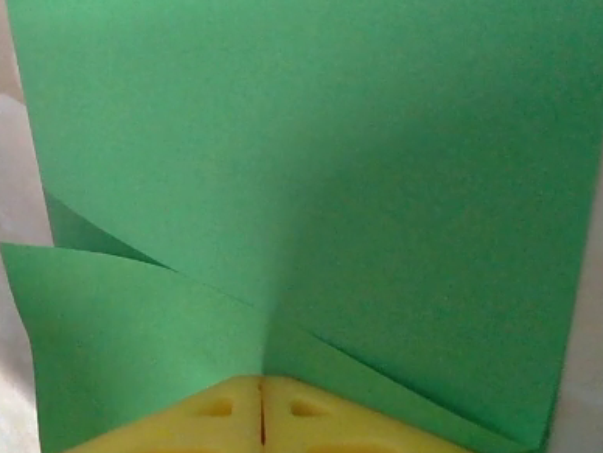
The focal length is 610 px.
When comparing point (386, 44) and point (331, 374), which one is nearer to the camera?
point (386, 44)

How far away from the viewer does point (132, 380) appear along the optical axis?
115mm

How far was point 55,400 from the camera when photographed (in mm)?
134

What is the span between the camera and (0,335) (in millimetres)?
168

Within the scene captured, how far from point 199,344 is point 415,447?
4.1 centimetres

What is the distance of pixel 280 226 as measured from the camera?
8.1 centimetres

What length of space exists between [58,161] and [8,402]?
102 millimetres

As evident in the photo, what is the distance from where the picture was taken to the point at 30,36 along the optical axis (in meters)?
0.107

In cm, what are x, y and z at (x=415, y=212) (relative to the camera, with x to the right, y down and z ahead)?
(1.2, -0.2, 6.7)

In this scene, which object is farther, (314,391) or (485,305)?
(314,391)

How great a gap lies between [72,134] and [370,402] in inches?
2.72

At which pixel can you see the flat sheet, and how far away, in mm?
(350,63), 66 mm

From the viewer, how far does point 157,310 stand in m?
0.104

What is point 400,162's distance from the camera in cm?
6.6

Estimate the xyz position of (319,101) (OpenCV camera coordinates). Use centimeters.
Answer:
(0.2, -1.4, 7.0)

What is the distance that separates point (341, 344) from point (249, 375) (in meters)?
0.018

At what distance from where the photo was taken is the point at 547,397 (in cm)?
6.5

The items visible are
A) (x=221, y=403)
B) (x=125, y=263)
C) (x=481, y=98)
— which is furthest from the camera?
(x=125, y=263)
